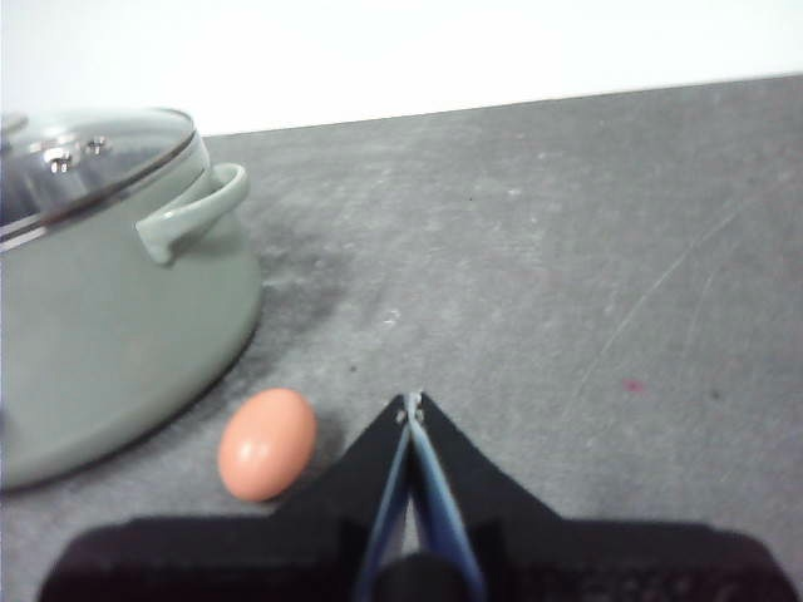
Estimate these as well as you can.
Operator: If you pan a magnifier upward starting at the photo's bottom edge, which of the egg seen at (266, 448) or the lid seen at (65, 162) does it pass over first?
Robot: The egg.
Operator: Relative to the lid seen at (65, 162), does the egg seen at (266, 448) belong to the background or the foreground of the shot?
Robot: The foreground.
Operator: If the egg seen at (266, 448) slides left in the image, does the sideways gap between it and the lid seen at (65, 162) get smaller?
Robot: Yes.
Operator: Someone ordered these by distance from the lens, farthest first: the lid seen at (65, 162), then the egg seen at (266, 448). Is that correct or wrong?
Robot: Correct.
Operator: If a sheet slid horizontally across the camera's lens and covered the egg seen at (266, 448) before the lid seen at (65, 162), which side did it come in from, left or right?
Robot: Right.
